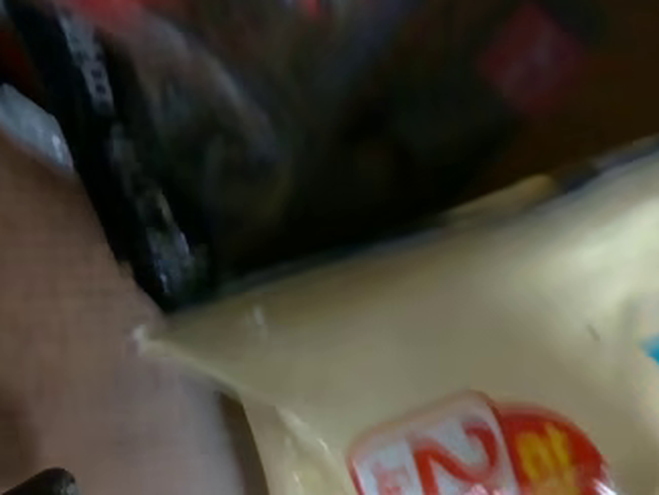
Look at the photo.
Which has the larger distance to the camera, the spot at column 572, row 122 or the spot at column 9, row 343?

the spot at column 572, row 122

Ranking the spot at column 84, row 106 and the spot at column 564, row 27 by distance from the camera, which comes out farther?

the spot at column 564, row 27

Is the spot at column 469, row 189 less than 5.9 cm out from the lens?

no

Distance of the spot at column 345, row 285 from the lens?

8.7 cm

